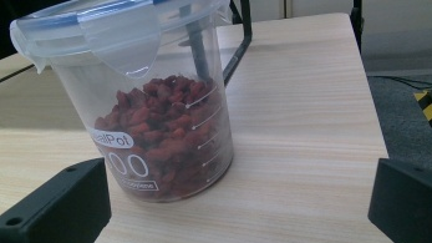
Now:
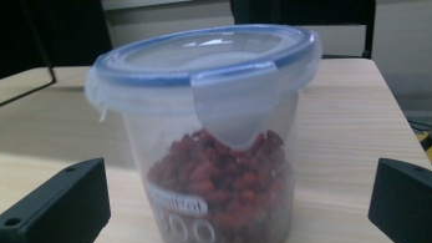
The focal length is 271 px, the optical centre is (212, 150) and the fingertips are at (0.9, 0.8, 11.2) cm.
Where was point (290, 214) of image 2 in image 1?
[231, 153]
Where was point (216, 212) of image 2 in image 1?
[148, 148]
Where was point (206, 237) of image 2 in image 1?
[141, 170]
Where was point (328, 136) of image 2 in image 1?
[285, 89]
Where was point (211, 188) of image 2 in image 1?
[146, 129]
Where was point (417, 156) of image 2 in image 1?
[364, 97]
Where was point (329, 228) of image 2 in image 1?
[267, 163]
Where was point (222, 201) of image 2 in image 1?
[154, 138]
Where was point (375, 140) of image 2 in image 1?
[329, 86]
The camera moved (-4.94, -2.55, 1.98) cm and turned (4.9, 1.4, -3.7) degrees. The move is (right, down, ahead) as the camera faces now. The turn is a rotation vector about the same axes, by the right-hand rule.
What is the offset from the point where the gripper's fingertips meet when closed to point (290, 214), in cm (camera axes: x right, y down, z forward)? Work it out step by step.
In image 1: (231, 153)
Lens distortion: small
With the camera's turn undone = (231, 153) rotated by (-4.9, -1.4, 3.7) degrees = (223, 177)
Disparity in x = 223 - 290 = -67 px
Pixels from centre = 223 - 212 = 11 px
Depth = (focal length · move right - pixels from centre · move ahead) / disparity = (271 · (-4.94) - 11 · 1.98) / (-67) = (-1338.74 - 21.78) / (-67) = -1360.52 / (-67) = 20.3 cm
Right of the camera = (x - centre x) · depth / focal length = (290 - 212) · 20.3 / 271 = 5.8 cm
Down from the camera = (y - centre y) · depth / focal length = (214 - 150) · 20.3 / 271 = 4.8 cm
Offset = (right, down, depth) - fingertips = (5.8, 4.8, 20.3) - (0.9, 0.8, 11.2) = (4.9, 4.0, 9.1) cm
If I closed now, would that point be between the fingertips? no
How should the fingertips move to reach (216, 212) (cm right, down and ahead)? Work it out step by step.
In image 1: (148, 148)
Lens distortion: small
With the camera's turn undone = (148, 148) rotated by (-4.9, -1.4, 3.7) degrees = (140, 167)
Disparity in x = 140 - 216 = -76 px
Pixels from centre = 140 - 212 = -72 px
Depth = (focal length · move right - pixels from centre · move ahead) / disparity = (271 · (-4.94) - (-72) · 1.98) / (-76) = (-1338.74 - (-142.56)) / (-76) = -1196.18 / (-76) = 15.7 cm
Right of the camera = (x - centre x) · depth / focal length = (216 - 212) · 15.7 / 271 = 0.2 cm
Down from the camera = (y - centre y) · depth / focal length = (212 - 150) · 15.7 / 271 = 3.6 cm
Offset = (right, down, depth) - fingertips = (0.2, 3.6, 15.7) - (0.9, 0.8, 11.2) = (-0.7, 2.8, 4.5) cm
If I closed now, would that point be between the fingertips? no
